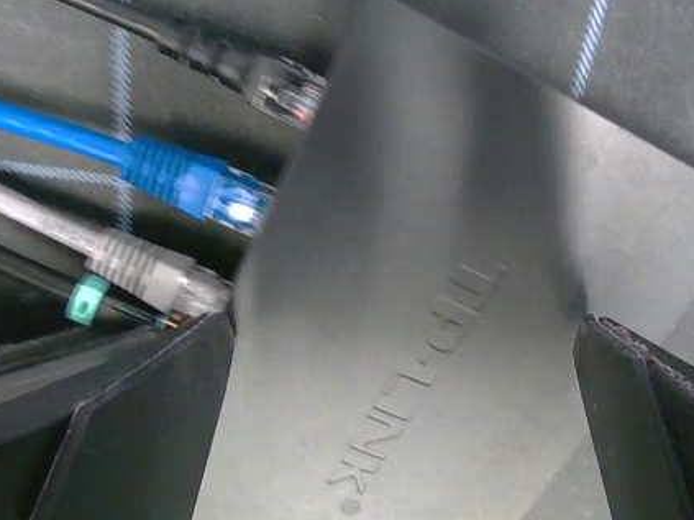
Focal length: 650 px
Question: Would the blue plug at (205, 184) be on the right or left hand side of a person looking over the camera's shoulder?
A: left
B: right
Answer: A

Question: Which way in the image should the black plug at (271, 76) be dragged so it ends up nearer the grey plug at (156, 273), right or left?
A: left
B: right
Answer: A

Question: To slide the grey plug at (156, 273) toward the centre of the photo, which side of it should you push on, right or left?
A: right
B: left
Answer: B

